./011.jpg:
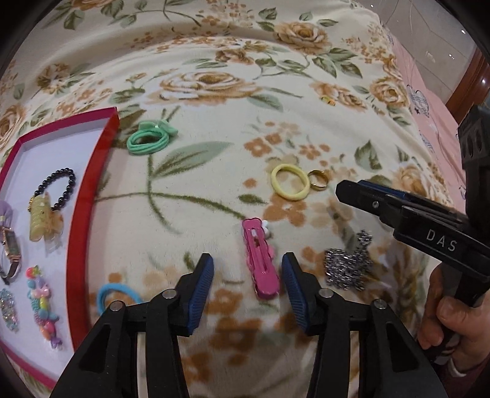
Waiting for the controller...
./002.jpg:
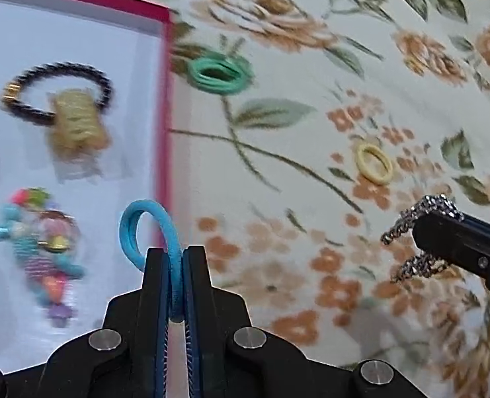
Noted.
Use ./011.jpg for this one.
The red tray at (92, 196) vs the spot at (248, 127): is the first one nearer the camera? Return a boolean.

True

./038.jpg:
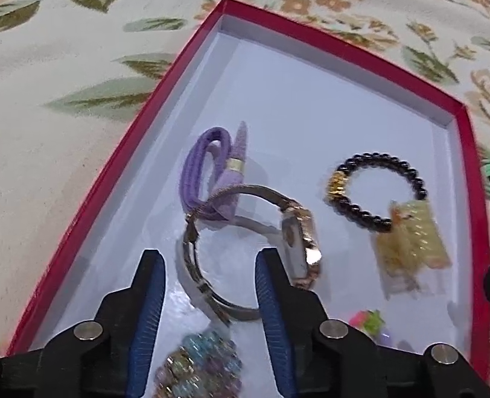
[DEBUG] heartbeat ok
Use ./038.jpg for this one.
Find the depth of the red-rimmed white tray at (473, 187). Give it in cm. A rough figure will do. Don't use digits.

Twenty-two centimetres.

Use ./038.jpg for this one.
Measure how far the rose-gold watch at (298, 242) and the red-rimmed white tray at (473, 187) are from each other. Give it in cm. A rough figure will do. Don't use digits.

Fifteen centimetres.

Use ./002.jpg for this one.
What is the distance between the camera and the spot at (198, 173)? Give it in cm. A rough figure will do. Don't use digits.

Twenty-six centimetres.

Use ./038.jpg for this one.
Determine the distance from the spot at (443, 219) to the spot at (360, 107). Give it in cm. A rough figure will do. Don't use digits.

Ten centimetres.

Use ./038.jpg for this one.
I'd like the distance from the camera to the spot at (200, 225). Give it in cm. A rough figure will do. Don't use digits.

Eighteen centimetres.

